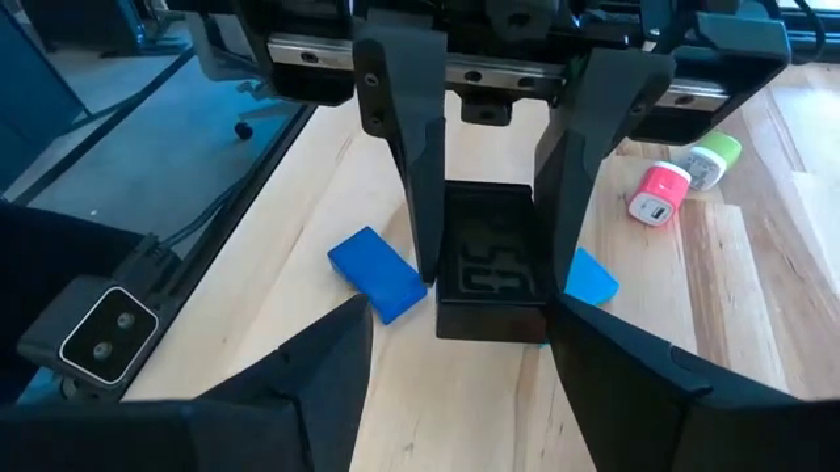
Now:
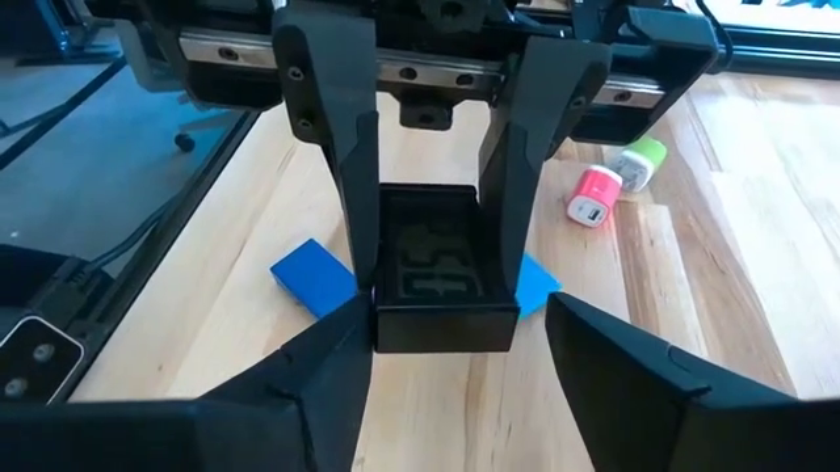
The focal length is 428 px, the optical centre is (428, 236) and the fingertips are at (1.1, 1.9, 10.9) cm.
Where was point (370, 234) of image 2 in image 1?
[435, 229]
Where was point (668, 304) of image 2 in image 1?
[737, 311]
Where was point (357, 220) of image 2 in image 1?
[423, 217]
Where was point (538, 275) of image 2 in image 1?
[597, 274]
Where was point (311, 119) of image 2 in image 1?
[381, 118]
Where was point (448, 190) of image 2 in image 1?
[506, 189]
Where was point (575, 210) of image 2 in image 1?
[637, 208]
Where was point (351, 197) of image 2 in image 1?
[418, 195]
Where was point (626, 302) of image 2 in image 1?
[690, 306]
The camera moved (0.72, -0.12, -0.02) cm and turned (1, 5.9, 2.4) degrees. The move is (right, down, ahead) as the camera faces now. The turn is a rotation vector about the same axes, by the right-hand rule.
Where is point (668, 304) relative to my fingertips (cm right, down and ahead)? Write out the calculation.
Same point in image 1: (737, 311)
Lens distortion: small, but the parallax is too slight for a reliable depth
Depth by eye ≈ 27.4 cm
Right of the camera = (x − centre x) × depth / focal length = (668 − 428) × 27.4 / 428 = 15.4 cm
Down from the camera = (y − centre y) × depth / focal length = (304 − 236) × 27.4 / 428 = 4.4 cm
Offset = (right, down, depth) − fingertips = (15.4, 4.4, 27.4) − (1.1, 1.9, 10.9) = (14.3, 2.5, 16.5) cm
Between the fingers? no
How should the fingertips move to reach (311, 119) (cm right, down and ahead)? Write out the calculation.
Same point in image 1: (381, 118)
Lens distortion: small
With the camera's turn undone = (381, 118) rotated by (-1, -5.9, -2.4) degrees = (331, 127)
Parallax in x = 331 − 311 = 20 px
Pixels from centre = 331 − 428 = -97 px
Depth = (focal length × move right − pixels from centre × move ahead) / parallax = (428 × 0.72 − (-97) × (-0.02)) / 20 = (308.16 − 1.94) / 20 = 306.22 / 20 = 15.3 cm
Right of the camera = (x − centre x) × depth / focal length = (311 − 428) × 15.3 / 428 = -4.2 cm
Down from the camera = (y − centre y) × depth / focal length = (119 − 236) × 15.3 / 428 = -4.2 cm
Offset = (right, down, depth) − fingertips = (-4.2, -4.2, 15.3) − (1.1, 1.9, 10.9) = (-5.3, -6.1, 4.4) cm
Between the fingers? no
